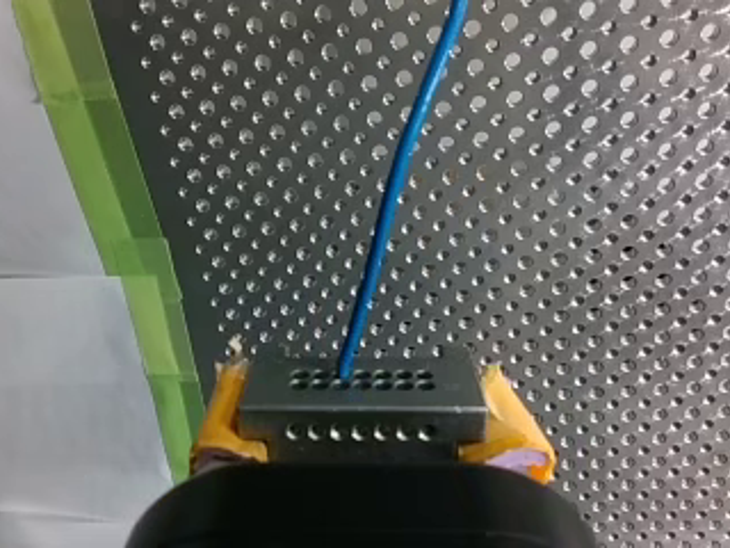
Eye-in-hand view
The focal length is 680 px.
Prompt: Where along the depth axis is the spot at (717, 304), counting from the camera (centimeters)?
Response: It's roughly 42.7 cm from the lens.

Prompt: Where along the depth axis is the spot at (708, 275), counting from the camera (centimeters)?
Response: It's roughly 42.0 cm from the lens.

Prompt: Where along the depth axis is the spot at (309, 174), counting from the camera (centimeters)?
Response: It's roughly 42.6 cm from the lens.

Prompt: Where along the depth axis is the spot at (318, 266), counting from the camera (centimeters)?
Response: It's roughly 45.4 cm from the lens.

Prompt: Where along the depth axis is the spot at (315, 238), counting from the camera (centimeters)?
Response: It's roughly 44.7 cm from the lens.

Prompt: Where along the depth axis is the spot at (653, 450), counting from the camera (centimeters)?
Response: It's roughly 47.8 cm from the lens.

